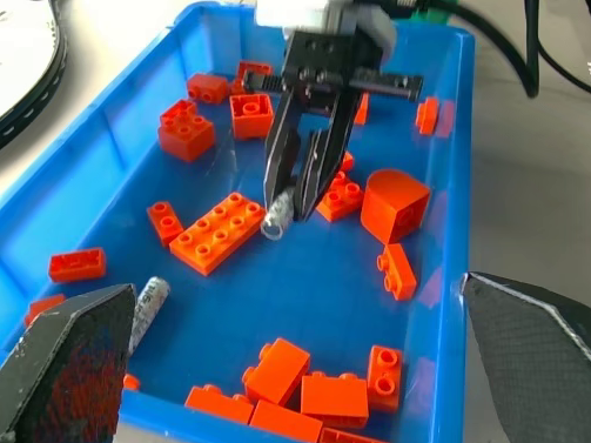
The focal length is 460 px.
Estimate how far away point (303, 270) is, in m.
0.267
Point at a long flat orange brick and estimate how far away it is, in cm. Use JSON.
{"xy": [222, 232], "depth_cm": 27.3}
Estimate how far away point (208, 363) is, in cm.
23.4
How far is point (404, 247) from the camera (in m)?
0.273
